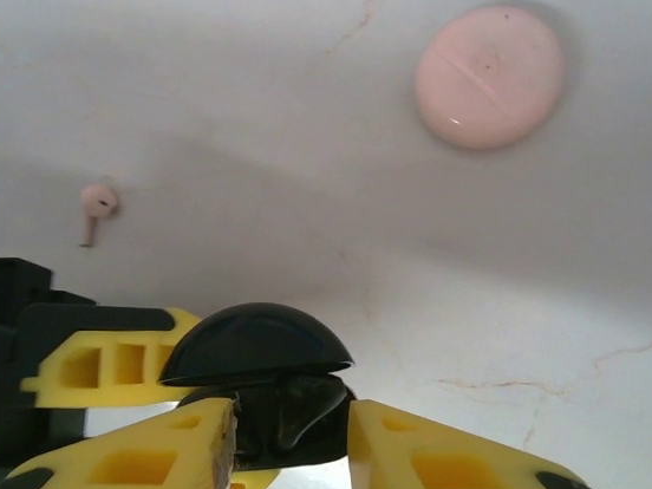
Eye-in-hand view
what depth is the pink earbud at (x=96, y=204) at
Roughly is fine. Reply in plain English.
From the viewpoint of this photo, the pink earbud at (x=96, y=204) is 22 centimeters away.
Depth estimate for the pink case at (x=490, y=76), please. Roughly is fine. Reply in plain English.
The z-distance from the camera to the pink case at (x=490, y=76) is 16 centimeters.
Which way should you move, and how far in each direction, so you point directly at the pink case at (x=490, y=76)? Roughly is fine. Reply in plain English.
Aligning the claw with the pink case at (x=490, y=76) in the gripper frame takes 7 centimeters right and 6 centimeters up.
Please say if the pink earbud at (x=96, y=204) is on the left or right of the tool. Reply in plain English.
To grasp the pink earbud at (x=96, y=204), the jaws have to slide left.
